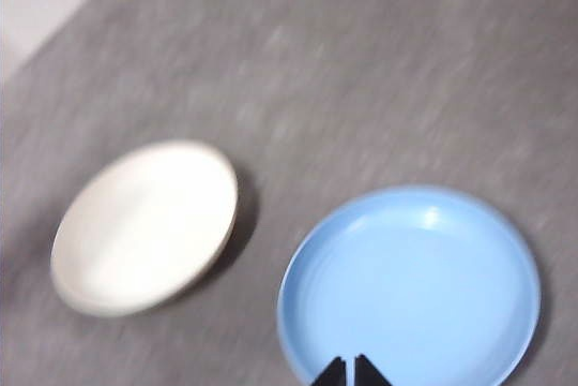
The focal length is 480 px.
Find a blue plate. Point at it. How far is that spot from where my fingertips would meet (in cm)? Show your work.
Where the fingertips would meet: pixel (351, 372), depth: about 12.3 cm
Blue plate: pixel (409, 299), depth: about 39.1 cm
Forward = object depth - fingertip depth = 39.1 - 12.3 = 26.8 cm
Right of the fingertips: about 4.9 cm
Down from the fingertips: about 0.6 cm
Total distance = sqrt(forward^2 + right^2 + down^2) = sqrt(26.8^2 + 4.9^2 + 0.6^2) = 27.3 cm
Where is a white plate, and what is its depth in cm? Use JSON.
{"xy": [146, 225], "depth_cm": 50.1}
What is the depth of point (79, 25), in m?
0.78
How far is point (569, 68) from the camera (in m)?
0.48
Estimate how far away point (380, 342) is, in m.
0.38
